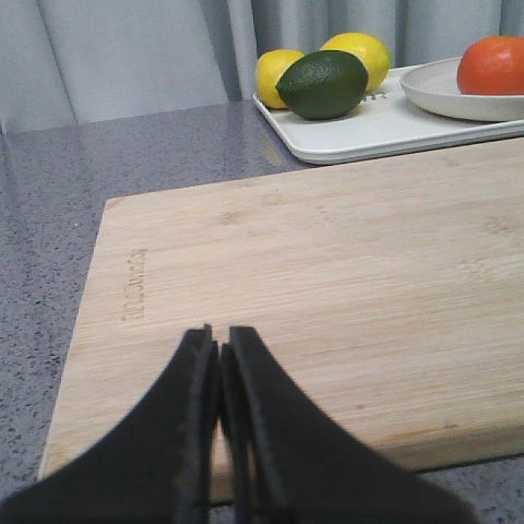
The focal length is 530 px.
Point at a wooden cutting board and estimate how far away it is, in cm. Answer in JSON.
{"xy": [401, 281], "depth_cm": 23.7}
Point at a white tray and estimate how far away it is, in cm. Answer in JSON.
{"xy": [386, 126], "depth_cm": 49.0}
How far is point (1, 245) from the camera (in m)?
0.37
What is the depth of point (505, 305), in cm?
21.4
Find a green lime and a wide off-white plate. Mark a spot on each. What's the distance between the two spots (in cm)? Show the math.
Green lime: at (323, 84), depth ≈ 49.6 cm
Wide off-white plate: at (513, 108), depth ≈ 43.4 cm
Gap in the image plane ≈ 14.5 cm
Depth gap = 49.6 - 43.4 = 6.2 cm
Total distance = sqrt(gap in the image plane^2 + depth gap^2) = sqrt(14.5^2 + 6.2^2) = 15.8 cm
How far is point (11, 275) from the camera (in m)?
0.32
